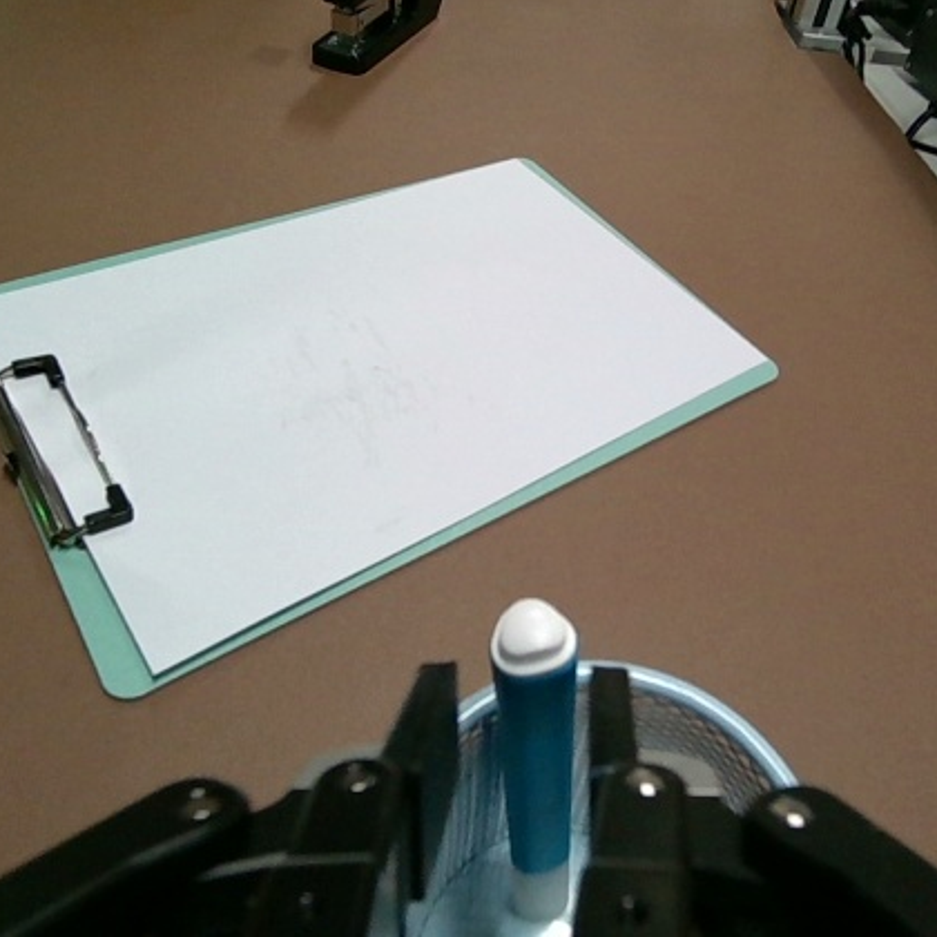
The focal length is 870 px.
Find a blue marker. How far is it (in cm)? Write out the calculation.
Pixel: (536, 748)
Edges: (500, 760), (574, 760)
Apparent size = 574 − 500 = 74 px
Actual size ≈ 1.4 cm
Distance from the camera = focal length × actual size / apparent size = 870 × 1.4 / 74 = 16.5 cm
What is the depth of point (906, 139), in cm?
63.9
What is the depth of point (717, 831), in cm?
11.4
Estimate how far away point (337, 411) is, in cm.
35.7
